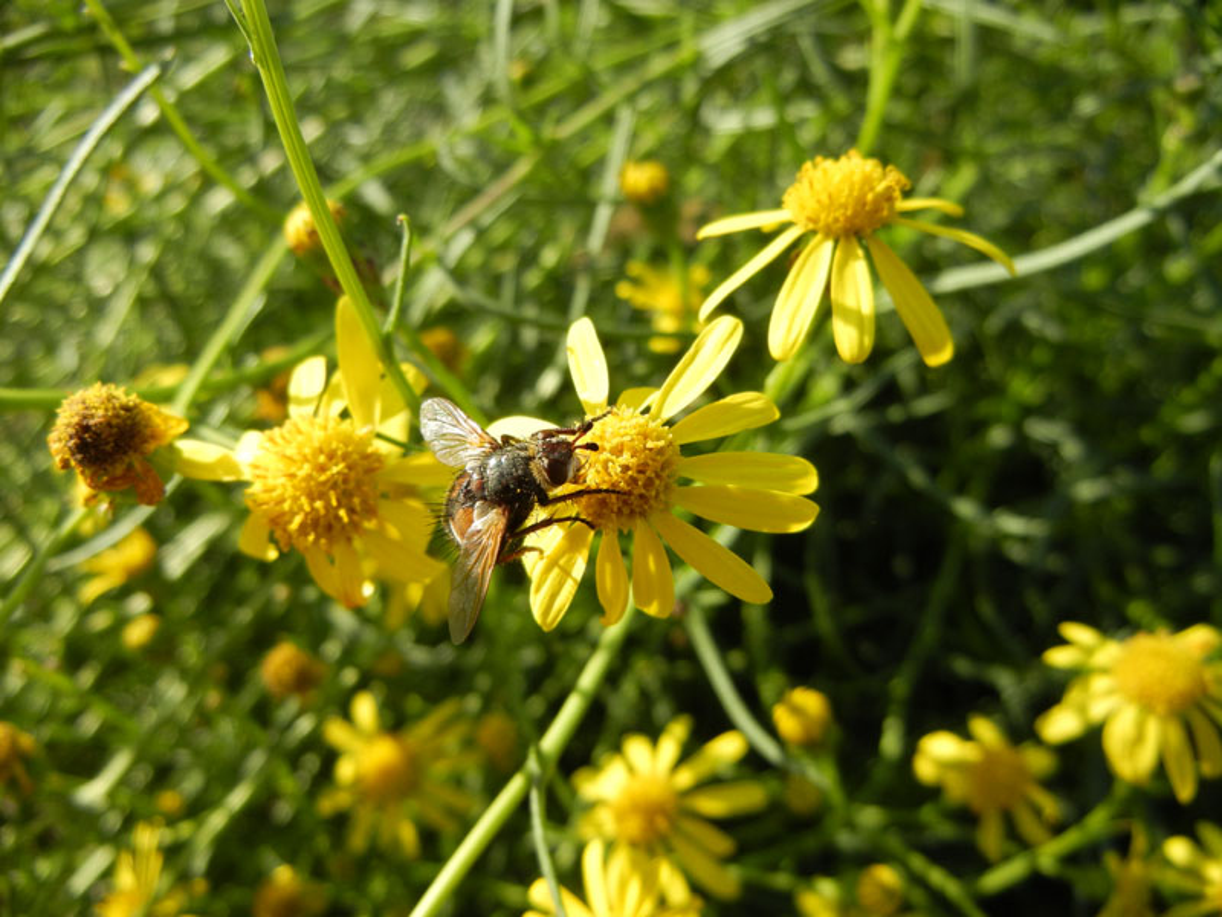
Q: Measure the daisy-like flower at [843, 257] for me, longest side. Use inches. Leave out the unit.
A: 0.9
